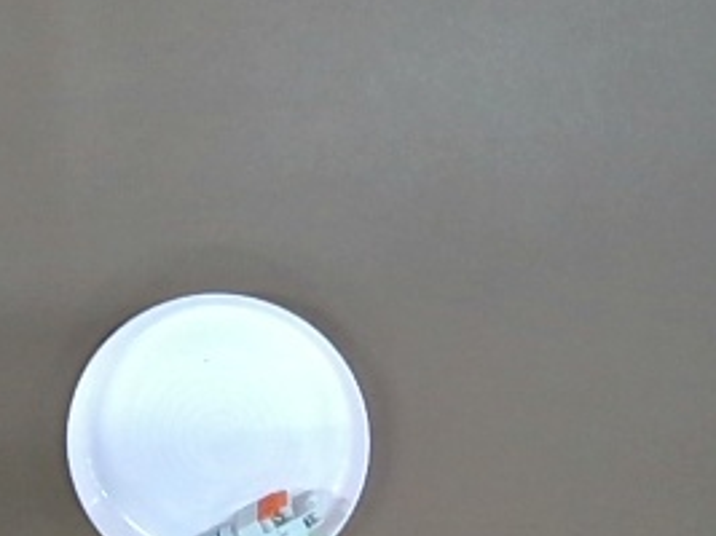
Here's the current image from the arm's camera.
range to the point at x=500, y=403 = 65.1 cm.
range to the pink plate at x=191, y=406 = 63.5 cm.
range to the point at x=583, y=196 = 64.4 cm.
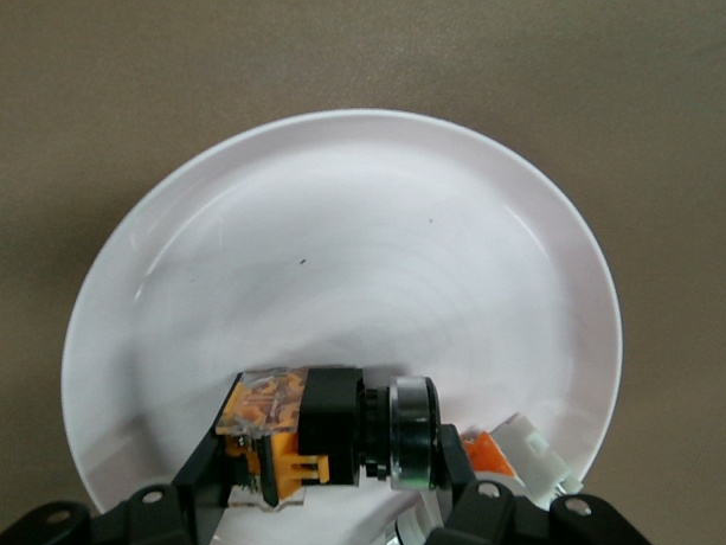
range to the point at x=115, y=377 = 14.6 cm.
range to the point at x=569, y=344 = 17.0 cm.
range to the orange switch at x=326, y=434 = 13.1 cm.
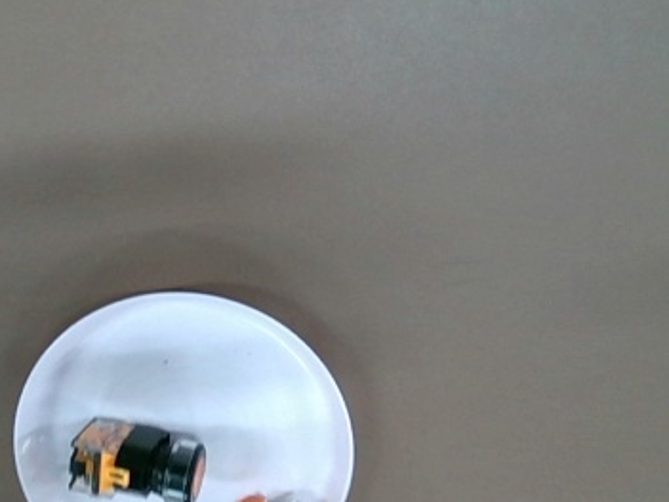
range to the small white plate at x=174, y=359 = 38.9 cm.
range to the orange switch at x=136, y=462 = 36.3 cm.
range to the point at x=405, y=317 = 39.5 cm.
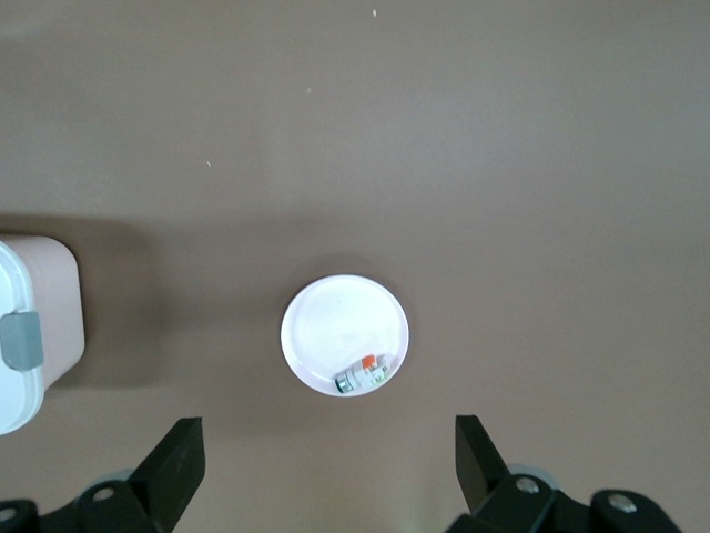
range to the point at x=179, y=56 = 55.3 cm.
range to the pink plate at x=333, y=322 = 63.0 cm.
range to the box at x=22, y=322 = 46.2 cm.
